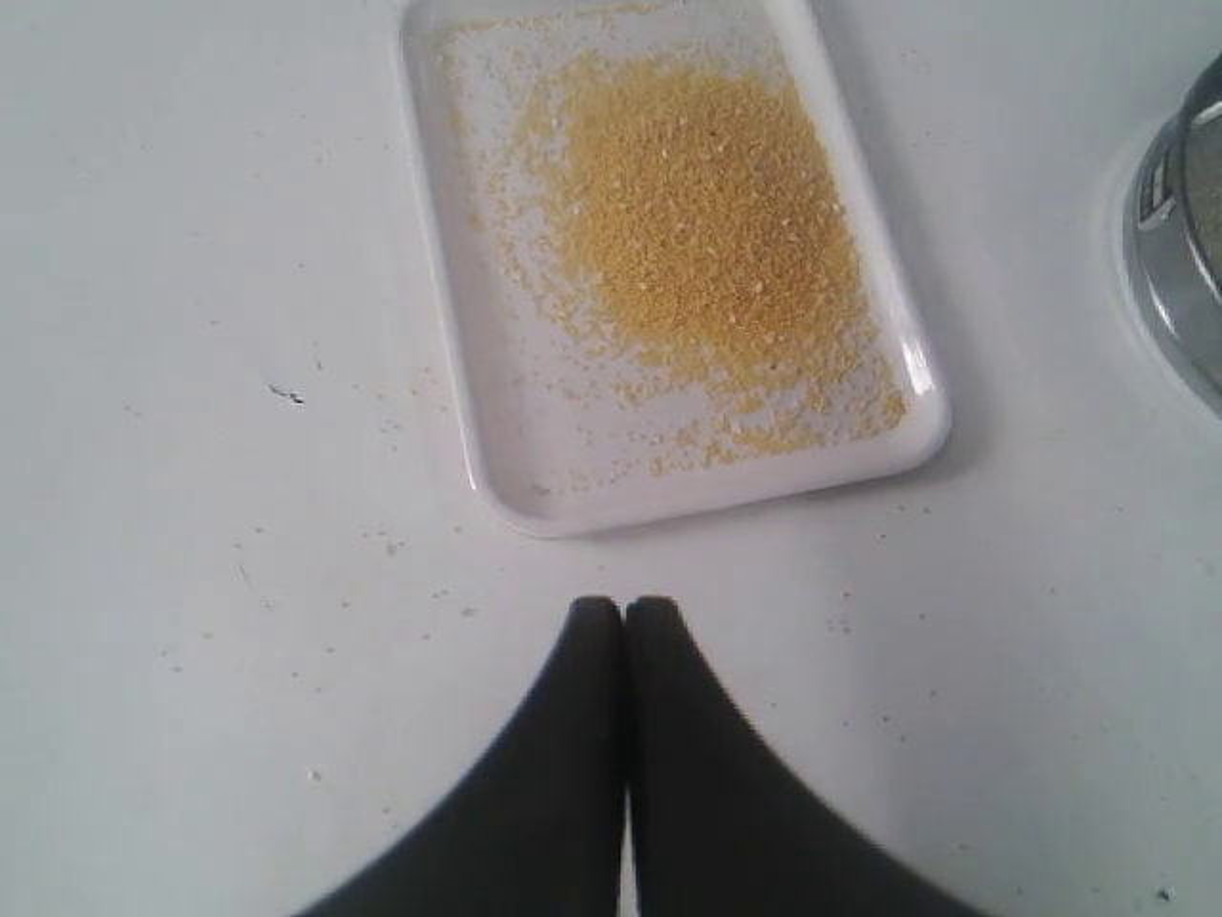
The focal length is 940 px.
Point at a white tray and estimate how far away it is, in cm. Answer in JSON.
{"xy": [566, 467], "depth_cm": 36.4}
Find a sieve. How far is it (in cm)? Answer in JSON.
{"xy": [1173, 214], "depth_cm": 37.7}
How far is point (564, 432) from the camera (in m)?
0.369
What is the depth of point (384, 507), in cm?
35.4
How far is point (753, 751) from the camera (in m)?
0.081
